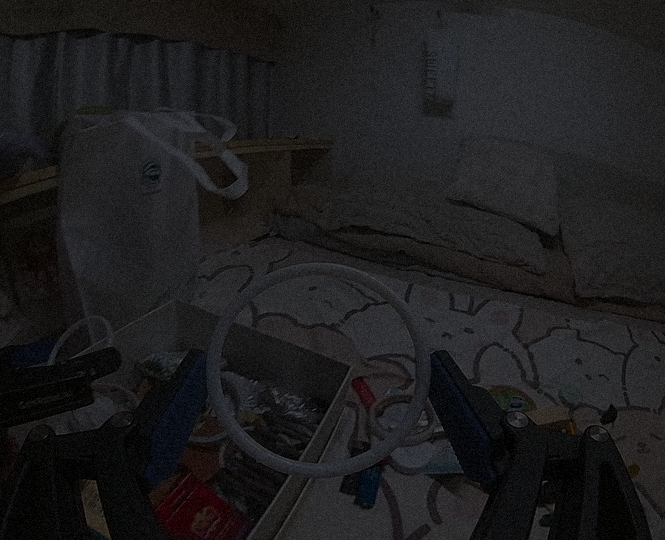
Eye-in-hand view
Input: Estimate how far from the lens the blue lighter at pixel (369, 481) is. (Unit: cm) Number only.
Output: 29.7
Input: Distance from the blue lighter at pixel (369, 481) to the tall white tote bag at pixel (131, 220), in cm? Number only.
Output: 45.6
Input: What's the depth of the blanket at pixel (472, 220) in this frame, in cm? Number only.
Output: 86.6
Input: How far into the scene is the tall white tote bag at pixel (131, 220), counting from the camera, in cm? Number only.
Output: 38.4
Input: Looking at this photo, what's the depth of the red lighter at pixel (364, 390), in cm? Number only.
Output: 44.7
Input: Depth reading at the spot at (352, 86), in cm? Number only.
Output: 119.1
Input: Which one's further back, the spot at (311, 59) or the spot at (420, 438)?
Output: spot at (311, 59)
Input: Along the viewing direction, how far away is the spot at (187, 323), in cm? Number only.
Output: 41.3
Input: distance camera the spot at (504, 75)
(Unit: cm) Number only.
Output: 91.5
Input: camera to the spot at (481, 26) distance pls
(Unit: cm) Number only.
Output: 86.4
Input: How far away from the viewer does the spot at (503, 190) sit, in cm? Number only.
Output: 86.7
